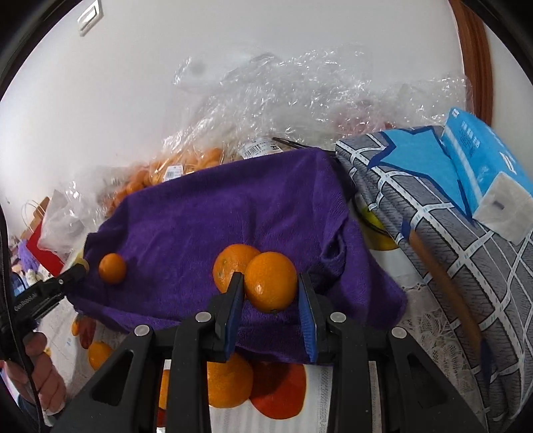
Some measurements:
Not the length, the width: how wide is the orange seen at (270,278) (millimeters)? A rough figure will do. Return JSON. -> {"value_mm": 29}
From the camera's point of view, is the orange seen at (270,278) or the towel seen at (283,203) farther away? Return JSON. -> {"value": "towel"}
Estimate the distance that separates the towel seen at (283,203) and the orange seen at (270,278). (Unit: millimeters) A rough figure will do. Return JSON. -> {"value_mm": 123}
